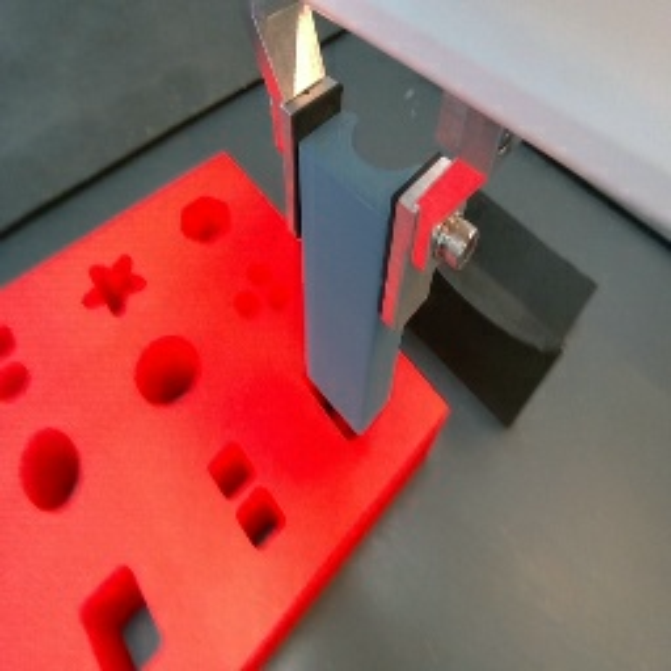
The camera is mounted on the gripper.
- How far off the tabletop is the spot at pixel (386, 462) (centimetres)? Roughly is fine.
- Its height is 5 cm.
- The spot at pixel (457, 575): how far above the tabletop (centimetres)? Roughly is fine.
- Its height is 0 cm.
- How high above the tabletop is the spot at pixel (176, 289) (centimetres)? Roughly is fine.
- Its height is 5 cm.
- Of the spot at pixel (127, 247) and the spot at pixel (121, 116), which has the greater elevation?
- It's the spot at pixel (127, 247).
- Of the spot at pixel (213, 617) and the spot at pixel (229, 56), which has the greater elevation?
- It's the spot at pixel (213, 617).
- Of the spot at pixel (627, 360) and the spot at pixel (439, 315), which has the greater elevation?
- The spot at pixel (439, 315) is higher.
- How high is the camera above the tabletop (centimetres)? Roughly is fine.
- It's 26 cm up.
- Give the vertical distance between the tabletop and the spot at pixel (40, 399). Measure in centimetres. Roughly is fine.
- Its height is 5 cm.
